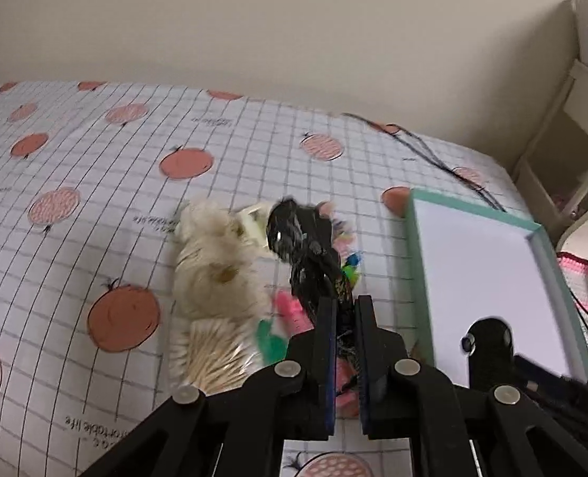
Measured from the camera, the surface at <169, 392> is 21 centimeters away.
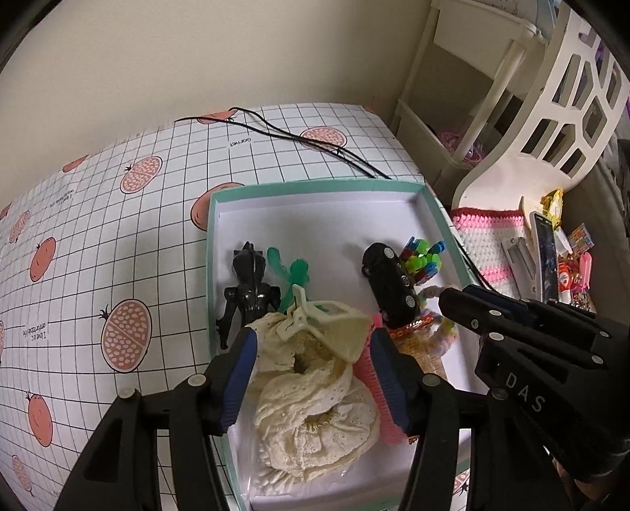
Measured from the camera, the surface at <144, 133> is 30 centimeters away.
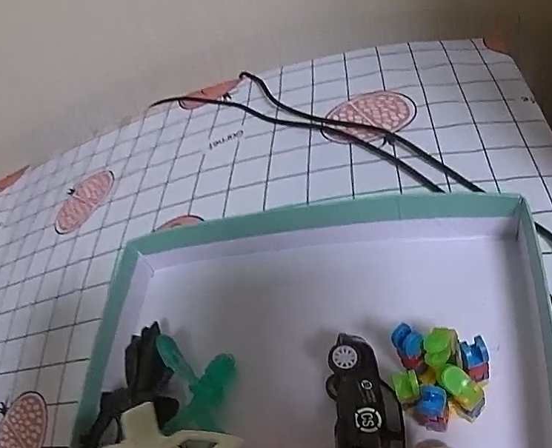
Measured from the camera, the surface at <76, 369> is 27 centimeters away.
